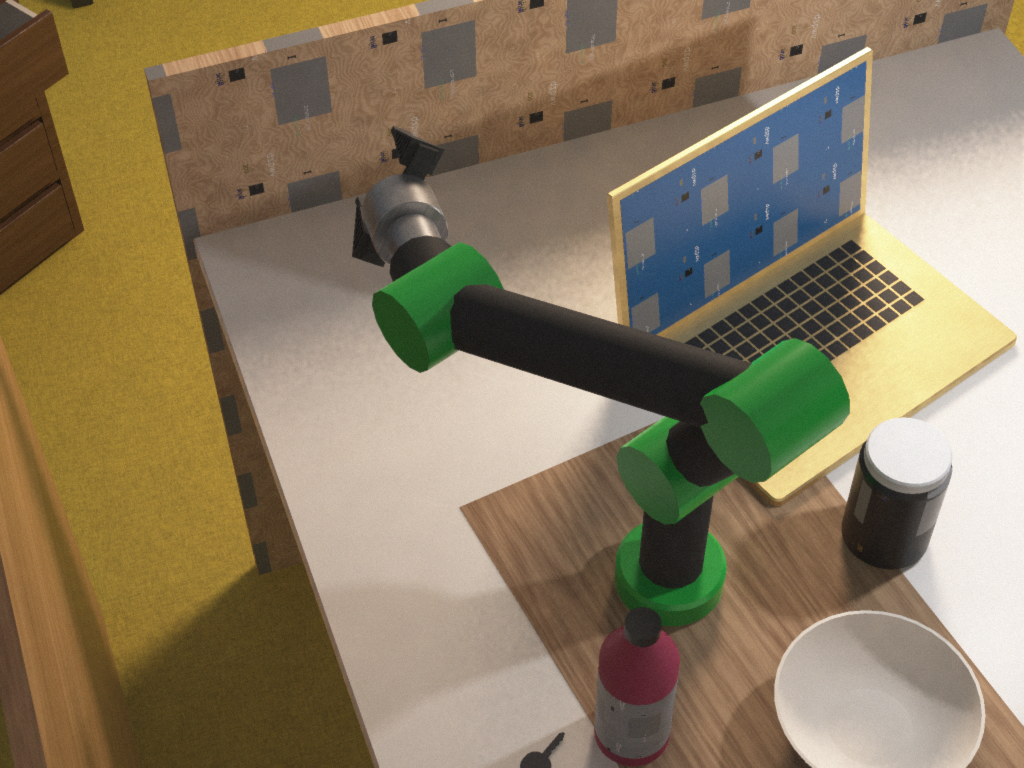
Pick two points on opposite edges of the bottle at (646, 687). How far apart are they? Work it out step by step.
Physical size: about 6.5 cm
Endpoints: (597, 683), (675, 690)
Apparent size = sqrt((675 - 597)^2 + (690 - 683)^2) = 78 px
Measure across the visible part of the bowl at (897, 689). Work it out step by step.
Physical size: about 17.9 cm
Endpoints: (774, 689), (979, 689)
Apparent size = 979 - 774 = 205 px
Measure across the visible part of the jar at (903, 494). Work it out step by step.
Physical size: about 8.1 cm
Endpoints: (853, 478), (940, 507)
Apparent size = sqrt((940 - 853)^2 + (507 - 478)^2) = 92 px
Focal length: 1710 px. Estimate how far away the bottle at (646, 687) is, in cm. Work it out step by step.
Distance from the camera = focal length * physical size / apparent size = 1710 * 6.5 / 78 = 142.5 cm
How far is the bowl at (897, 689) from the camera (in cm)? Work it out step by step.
Distance from the camera = focal length * physical size / apparent size = 1710 * 17.9 / 205 = 149.3 cm
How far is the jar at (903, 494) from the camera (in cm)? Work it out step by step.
Distance from the camera = focal length * physical size / apparent size = 1710 * 8.1 / 92 = 150.6 cm
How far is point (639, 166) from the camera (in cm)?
198.2
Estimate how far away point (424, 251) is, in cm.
146.7
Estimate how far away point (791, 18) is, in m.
1.990
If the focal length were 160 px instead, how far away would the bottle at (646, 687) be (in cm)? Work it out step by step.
Distance from the camera = focal length * physical size / apparent size = 160 * 6.5 / 78 = 13.3 cm
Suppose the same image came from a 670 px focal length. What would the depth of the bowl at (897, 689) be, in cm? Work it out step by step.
Distance from the camera = focal length * physical size / apparent size = 670 * 17.9 / 205 = 58.5 cm
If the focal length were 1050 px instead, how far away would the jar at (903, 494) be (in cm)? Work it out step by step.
Distance from the camera = focal length * physical size / apparent size = 1050 * 8.1 / 92 = 92.4 cm
